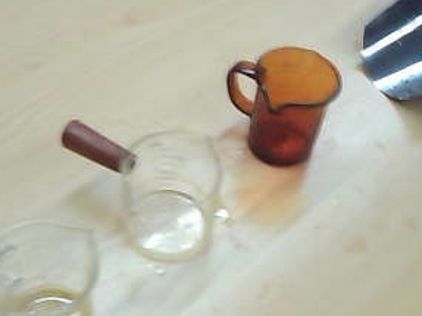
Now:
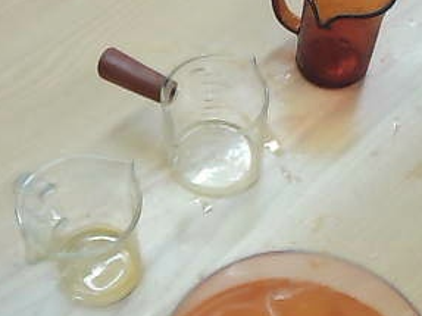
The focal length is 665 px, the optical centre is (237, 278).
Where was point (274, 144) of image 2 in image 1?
[224, 214]
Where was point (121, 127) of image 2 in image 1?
[79, 192]
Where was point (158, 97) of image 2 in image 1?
[118, 168]
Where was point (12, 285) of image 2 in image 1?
out of view
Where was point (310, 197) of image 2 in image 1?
[257, 266]
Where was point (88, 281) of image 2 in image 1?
out of view
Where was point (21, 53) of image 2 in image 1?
out of view
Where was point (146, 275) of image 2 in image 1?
out of view
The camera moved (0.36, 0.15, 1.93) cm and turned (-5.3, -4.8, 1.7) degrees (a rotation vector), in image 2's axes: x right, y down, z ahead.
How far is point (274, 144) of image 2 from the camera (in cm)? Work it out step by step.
In image 1: (224, 214)
Lens distortion: small
With the camera's turn undone = (224, 214) rotated by (5.3, 4.8, -1.7) degrees = (277, 151)
Shift in y = 151 - 144 = 7 px, too small to triangulate
Depth by eye ≈ 42.3 cm
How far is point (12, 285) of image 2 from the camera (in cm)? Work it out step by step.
In image 1: out of view, so can't triangulate
Depth by eye ≈ 36.9 cm
